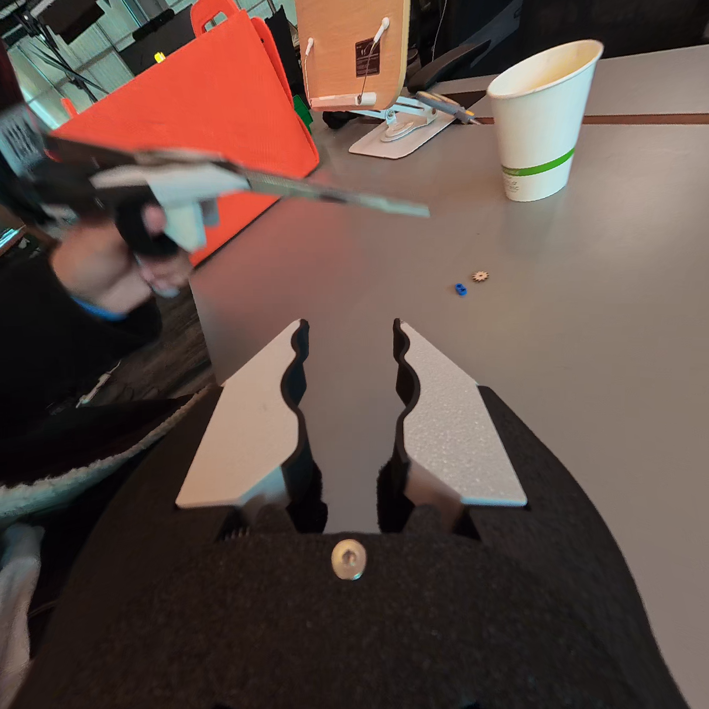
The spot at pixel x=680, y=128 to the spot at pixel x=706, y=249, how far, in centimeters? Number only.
19.4
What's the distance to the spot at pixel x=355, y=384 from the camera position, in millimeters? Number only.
289
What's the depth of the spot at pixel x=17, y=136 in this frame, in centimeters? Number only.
20.8
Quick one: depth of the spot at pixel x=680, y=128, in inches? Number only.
12.3
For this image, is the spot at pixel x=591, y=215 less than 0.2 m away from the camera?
No.
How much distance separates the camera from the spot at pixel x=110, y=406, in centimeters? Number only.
34.6
